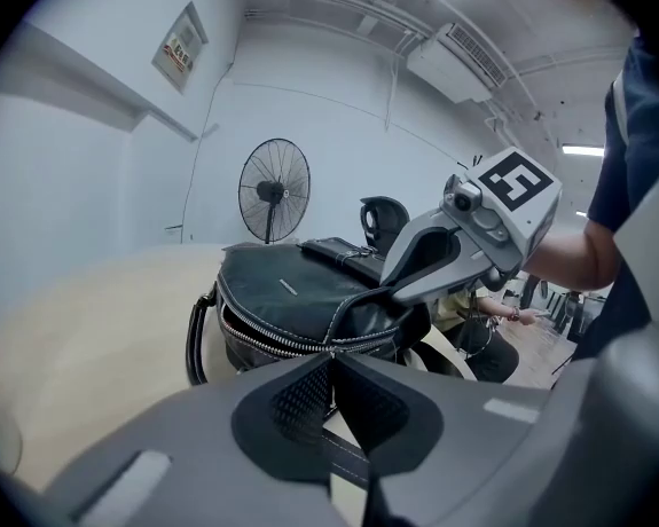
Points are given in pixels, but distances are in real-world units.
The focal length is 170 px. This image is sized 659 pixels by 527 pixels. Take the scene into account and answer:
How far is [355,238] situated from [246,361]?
1.69 m

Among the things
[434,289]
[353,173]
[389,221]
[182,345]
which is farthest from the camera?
[353,173]

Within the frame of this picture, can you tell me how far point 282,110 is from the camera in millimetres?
1223

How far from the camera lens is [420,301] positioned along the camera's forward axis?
15.1cm

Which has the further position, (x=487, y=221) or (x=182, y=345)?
(x=182, y=345)

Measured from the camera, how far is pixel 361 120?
4.684 feet

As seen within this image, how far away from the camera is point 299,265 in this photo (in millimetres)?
250

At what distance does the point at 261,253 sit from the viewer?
0.841ft

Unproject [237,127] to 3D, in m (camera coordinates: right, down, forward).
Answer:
(-0.774, -1.162, 1.158)

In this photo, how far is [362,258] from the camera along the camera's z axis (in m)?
0.28

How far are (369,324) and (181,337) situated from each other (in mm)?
250

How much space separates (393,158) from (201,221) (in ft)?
6.39

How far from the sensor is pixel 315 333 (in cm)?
11.4

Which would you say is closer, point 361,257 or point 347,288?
point 347,288

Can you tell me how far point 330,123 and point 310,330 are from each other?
184.5 centimetres

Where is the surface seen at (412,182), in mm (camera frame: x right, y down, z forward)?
(923, -914, 1748)

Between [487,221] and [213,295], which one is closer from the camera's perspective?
[487,221]

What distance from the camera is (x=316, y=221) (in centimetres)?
157.8

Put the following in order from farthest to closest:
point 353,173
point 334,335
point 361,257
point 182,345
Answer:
point 353,173 → point 361,257 → point 182,345 → point 334,335

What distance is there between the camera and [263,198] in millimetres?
1199

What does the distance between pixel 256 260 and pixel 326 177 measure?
1.50 m

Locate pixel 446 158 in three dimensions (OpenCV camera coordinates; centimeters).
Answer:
(147.7, -134.4, 177.0)
